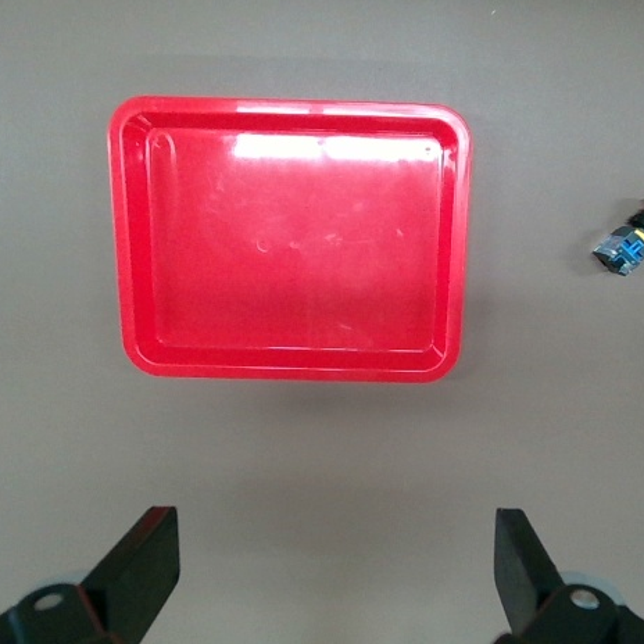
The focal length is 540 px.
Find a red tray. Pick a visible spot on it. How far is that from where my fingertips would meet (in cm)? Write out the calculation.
Where the fingertips would meet: at (338, 520), depth ≈ 16.4 cm
Red tray: at (292, 231), depth ≈ 53.1 cm
Forward = object depth - fingertip depth = 53.1 - 16.4 = 36.7 cm
Right of the fingertips ≈ -6.8 cm
Down from the fingertips ≈ -14.7 cm
Total distance = √(forward² + right² + down²) = √(36.7² + (-6.8)² + (-14.7)²) = 40.1 cm
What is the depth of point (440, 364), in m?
0.532
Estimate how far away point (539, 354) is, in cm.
56.3
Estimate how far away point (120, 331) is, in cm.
55.0
